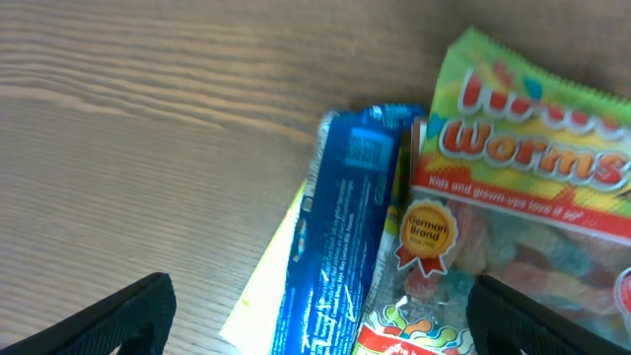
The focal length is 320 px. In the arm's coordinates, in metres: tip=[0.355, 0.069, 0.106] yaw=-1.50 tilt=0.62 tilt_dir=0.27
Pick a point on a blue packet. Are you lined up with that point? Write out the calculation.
Blue packet: pixel (353, 162)
Where the gripper would land, going straight down: (332, 269)
Error right in the picture ≈ 0.009 m
Error up in the picture ≈ 0.048 m
Picture right, in the arm's axes = (cos(yaw), sin(yaw)) = (cos(-1.50), sin(-1.50)) = (0.071, -0.997)
Picture up, in the arm's axes = (-sin(yaw), cos(yaw)) = (0.997, 0.071)
Move = error right × picture right + error up × picture up = 0.009 × (0.071, -0.997) + 0.048 × (0.997, 0.071) = (0.048, -0.006) m
New position = tip + move = (0.355, 0.069) + (0.048, -0.006) = (0.403, 0.063) m
Length of the move = √(0.048² + (-0.006)²) = 0.048 m
Lined up (within 0.02 m)? 0.048 ≥ 0.02, so no
